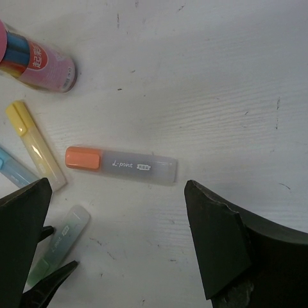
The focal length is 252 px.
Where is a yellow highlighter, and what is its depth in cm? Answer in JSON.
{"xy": [37, 147], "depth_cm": 28.4}
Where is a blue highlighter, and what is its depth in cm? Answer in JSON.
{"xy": [9, 165], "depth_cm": 30.1}
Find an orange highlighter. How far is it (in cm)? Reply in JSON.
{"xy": [121, 165], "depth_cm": 23.9}
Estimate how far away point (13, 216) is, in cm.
10.3
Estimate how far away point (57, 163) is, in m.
0.29
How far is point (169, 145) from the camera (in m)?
0.23
